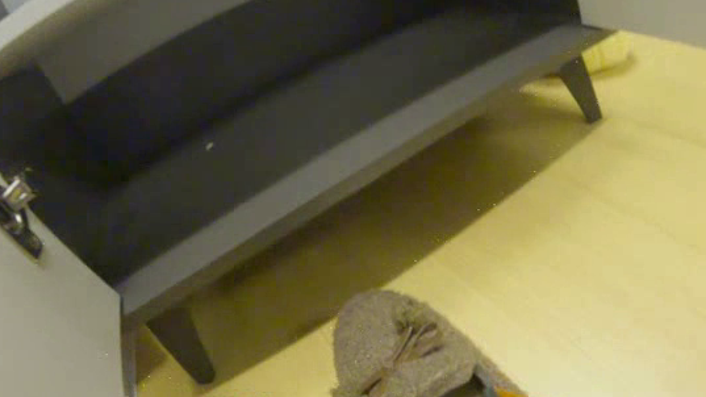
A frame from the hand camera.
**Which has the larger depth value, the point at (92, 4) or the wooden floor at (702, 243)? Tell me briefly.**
It would be the wooden floor at (702, 243).

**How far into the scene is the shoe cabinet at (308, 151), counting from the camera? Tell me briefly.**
Its depth is about 30.5 centimeters.

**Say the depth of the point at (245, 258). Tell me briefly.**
The point at (245, 258) sits about 26.4 centimeters away.

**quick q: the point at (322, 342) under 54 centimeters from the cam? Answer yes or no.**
yes

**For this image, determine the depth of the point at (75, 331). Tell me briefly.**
Its depth is about 17.5 centimeters.

